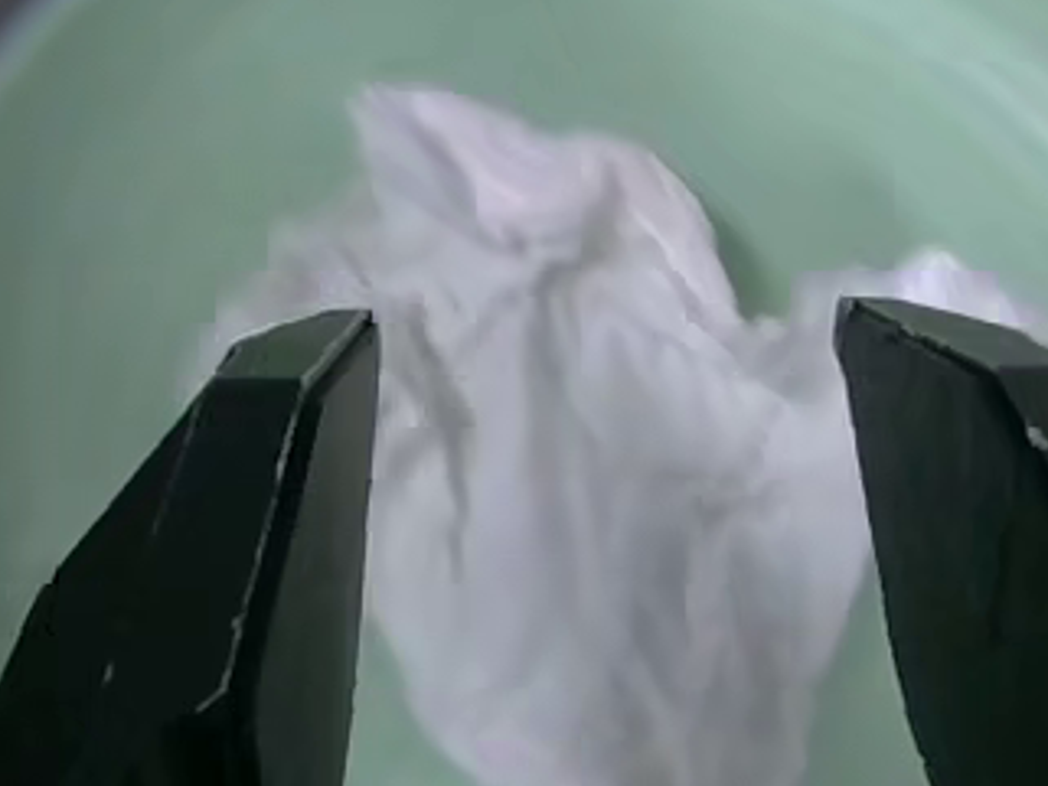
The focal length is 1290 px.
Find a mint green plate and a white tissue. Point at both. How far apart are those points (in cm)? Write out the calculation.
Mint green plate: at (873, 53), depth ≈ 19.1 cm
White tissue: at (618, 520), depth ≈ 15.1 cm
Gap across the image ≈ 7.4 cm
Depth gap = 19.1 - 15.1 = 4.0 cm
Distance = √(gap across the image² + depth gap²) = √(7.4² + 4.0²) = 8.4 cm
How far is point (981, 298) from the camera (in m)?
0.176
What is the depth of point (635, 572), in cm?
14.9
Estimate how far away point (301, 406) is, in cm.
7.7
